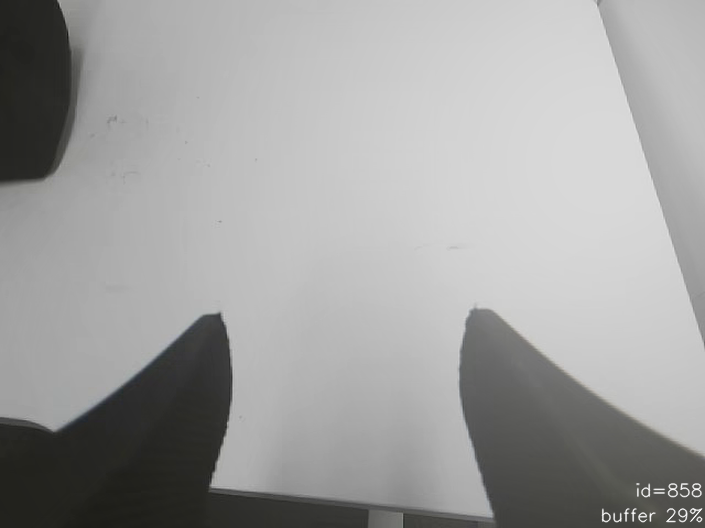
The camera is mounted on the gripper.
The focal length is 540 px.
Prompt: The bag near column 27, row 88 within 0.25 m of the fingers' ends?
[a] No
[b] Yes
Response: a

